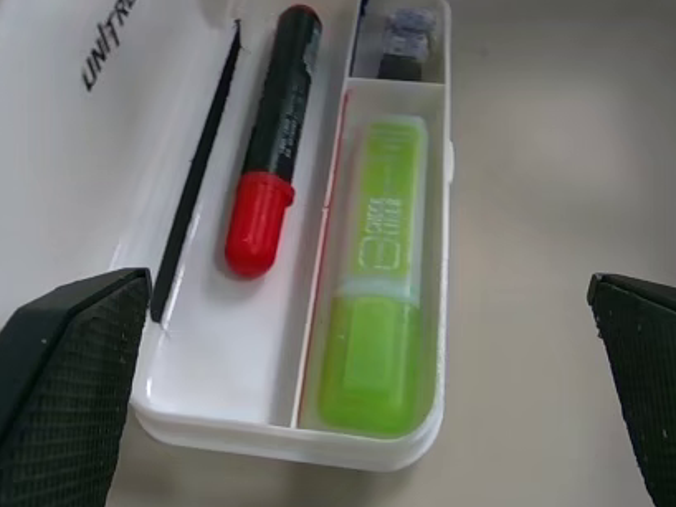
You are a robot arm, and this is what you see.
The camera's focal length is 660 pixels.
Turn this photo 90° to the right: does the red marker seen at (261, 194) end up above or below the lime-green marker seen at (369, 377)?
Above
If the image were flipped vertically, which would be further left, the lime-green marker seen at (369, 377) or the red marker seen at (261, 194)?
The red marker
